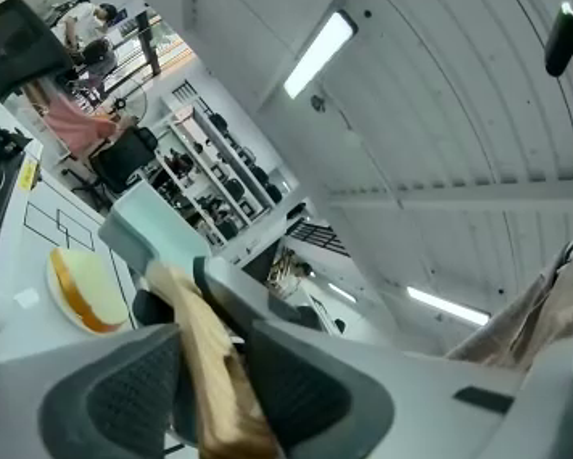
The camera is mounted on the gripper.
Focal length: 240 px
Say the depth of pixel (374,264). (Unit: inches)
175.0 inches or so.
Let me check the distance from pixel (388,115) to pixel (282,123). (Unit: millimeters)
Around 1857 millimeters.
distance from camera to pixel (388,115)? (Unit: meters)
2.179 meters or so.
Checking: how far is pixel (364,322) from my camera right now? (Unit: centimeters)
Somewhere near 489.5 centimeters.
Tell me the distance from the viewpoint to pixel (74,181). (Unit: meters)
The camera is 2.049 meters from pixel (74,181).
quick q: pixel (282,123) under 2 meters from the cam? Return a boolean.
False
